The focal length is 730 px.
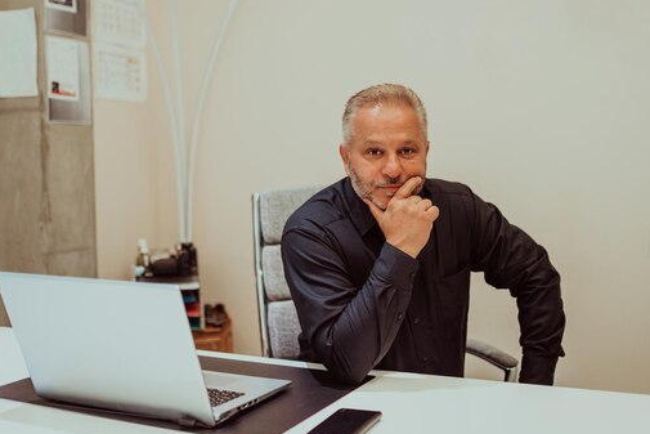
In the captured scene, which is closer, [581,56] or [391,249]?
[391,249]

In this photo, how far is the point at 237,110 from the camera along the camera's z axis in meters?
3.30

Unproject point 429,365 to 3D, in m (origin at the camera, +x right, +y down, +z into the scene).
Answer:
(0.26, 0.37, 1.81)

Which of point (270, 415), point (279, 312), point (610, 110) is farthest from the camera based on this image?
point (610, 110)

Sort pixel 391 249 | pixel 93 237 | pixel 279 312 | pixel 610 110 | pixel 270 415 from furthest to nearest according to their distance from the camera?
pixel 93 237, pixel 610 110, pixel 279 312, pixel 391 249, pixel 270 415

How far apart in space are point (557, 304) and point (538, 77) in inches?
43.0

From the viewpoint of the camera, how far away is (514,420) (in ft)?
4.05

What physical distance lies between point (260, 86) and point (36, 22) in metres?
0.94

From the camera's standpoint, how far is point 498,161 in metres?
2.76

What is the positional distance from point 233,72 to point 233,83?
0.05 meters

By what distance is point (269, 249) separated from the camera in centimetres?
215

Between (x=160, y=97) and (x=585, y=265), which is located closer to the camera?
(x=585, y=265)

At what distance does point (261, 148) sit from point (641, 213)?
1.59 m

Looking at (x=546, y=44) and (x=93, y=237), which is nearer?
(x=546, y=44)

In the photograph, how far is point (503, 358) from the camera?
1954 mm

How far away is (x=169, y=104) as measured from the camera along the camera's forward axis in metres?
3.30

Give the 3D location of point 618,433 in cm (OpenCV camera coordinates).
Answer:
(47, 34, 116)

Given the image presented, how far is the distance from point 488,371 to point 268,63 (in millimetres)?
1598

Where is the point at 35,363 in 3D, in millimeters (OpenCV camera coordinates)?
(-546, 276, 1386)

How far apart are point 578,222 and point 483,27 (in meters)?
0.81

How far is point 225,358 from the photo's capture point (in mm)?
1739

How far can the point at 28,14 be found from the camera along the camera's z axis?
283 centimetres

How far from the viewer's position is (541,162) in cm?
269
